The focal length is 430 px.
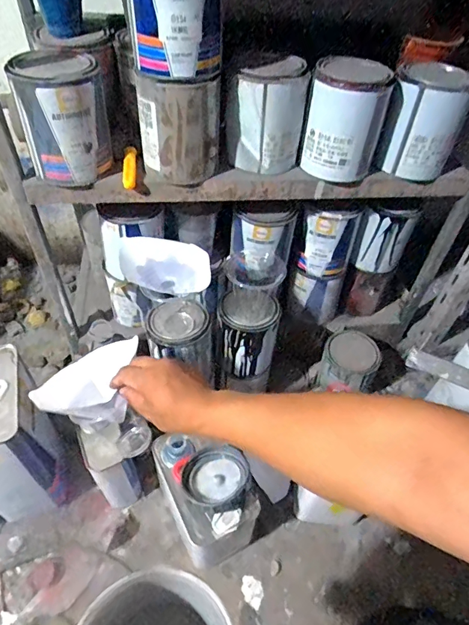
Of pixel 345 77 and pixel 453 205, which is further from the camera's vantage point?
pixel 453 205

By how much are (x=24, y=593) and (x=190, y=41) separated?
0.807 m

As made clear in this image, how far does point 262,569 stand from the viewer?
0.697m

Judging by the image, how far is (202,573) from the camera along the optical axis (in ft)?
2.234

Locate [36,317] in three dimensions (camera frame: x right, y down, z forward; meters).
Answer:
(-0.476, 0.011, 1.025)

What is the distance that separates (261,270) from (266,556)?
48.1 centimetres

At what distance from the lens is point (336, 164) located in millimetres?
595

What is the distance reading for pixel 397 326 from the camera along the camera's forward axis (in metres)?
0.904

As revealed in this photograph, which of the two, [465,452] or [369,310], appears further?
[369,310]

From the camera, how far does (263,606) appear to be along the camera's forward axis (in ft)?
2.169

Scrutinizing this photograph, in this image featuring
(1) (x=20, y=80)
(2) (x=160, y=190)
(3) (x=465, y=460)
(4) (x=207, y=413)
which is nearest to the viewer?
(3) (x=465, y=460)

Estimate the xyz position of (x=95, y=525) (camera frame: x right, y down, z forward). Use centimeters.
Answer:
(-23.9, 36.7, 73.5)

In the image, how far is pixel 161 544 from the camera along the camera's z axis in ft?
2.352

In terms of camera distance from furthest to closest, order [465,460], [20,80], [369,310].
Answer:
[369,310], [20,80], [465,460]

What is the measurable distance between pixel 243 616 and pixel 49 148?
72.5 centimetres

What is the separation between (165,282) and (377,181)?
0.351m

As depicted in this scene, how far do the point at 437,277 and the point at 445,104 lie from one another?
13.37 inches

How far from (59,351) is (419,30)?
89.9 cm

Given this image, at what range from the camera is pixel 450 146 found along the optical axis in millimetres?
616

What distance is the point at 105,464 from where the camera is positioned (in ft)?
2.014

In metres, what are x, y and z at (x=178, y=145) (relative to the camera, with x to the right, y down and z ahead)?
(-0.073, -0.215, 0.551)

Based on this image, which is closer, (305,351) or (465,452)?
(465,452)

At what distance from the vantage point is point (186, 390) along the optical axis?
17.76 inches
